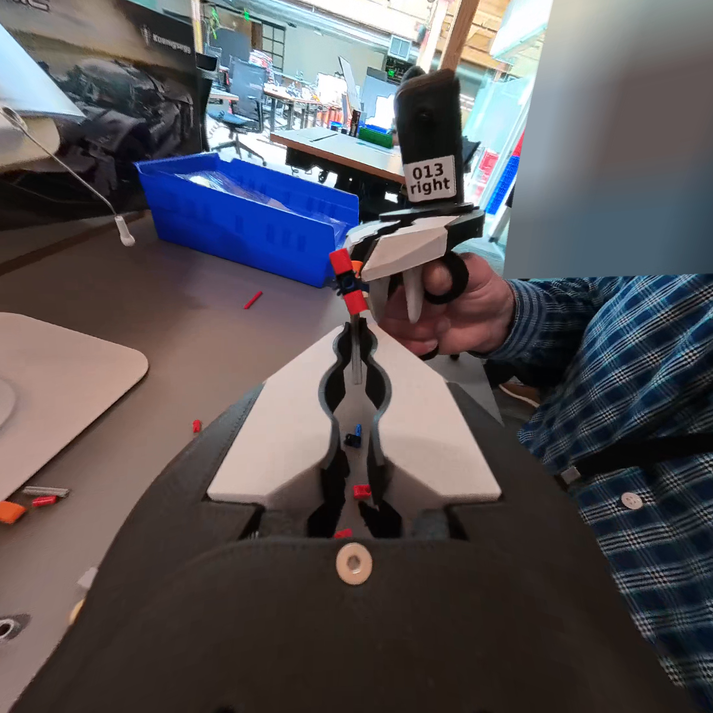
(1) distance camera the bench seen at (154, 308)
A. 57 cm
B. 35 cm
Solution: B
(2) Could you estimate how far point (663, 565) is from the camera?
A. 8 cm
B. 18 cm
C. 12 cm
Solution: B
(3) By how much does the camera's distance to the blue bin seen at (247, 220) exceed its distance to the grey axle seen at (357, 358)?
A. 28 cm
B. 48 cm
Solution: A
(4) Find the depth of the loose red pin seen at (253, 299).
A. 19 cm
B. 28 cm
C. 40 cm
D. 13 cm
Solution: C
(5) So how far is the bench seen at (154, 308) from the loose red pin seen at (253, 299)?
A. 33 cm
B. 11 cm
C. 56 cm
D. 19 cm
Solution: B
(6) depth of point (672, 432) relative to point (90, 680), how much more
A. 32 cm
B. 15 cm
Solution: B
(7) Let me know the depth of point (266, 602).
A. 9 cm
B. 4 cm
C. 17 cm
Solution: B
